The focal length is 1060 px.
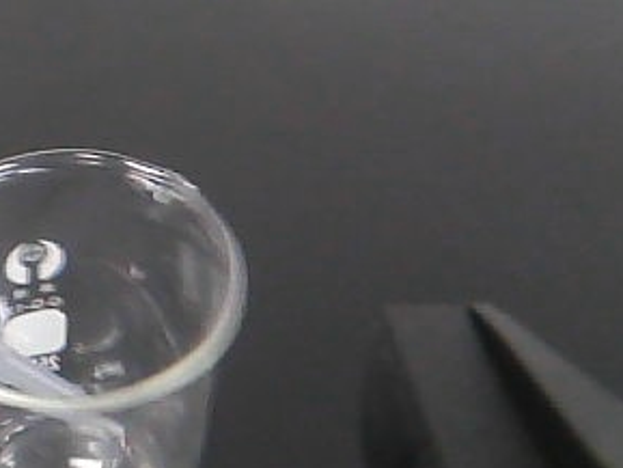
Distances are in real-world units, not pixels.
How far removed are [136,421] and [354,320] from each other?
5.62 inches

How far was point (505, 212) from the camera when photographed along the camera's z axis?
0.42m

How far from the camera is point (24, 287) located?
0.28 metres

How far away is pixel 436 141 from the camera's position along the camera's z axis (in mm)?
445

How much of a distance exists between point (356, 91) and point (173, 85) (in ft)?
0.26

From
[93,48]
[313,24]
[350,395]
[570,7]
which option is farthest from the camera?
[570,7]

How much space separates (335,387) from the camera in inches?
13.62

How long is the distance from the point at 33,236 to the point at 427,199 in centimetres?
18.8

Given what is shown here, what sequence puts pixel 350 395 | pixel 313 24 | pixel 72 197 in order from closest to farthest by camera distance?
pixel 72 197, pixel 350 395, pixel 313 24

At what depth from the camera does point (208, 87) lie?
0.45 m

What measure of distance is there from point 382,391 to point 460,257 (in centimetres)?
28.9

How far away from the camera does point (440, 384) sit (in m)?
0.10

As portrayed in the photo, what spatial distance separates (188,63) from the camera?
462mm

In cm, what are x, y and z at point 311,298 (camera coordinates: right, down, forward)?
(0.0, 2.2, 37.1)

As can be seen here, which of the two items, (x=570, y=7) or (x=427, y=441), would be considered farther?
(x=570, y=7)

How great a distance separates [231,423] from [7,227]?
0.10m

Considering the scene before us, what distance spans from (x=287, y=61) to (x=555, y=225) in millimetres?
135

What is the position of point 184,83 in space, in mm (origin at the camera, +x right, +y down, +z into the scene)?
(-54, -64, 451)

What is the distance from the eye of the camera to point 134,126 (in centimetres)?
42.5

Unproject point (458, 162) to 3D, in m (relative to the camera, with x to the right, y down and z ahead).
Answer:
(0.058, -0.029, 0.436)

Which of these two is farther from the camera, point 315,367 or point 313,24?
point 313,24

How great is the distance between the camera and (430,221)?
40.9 centimetres
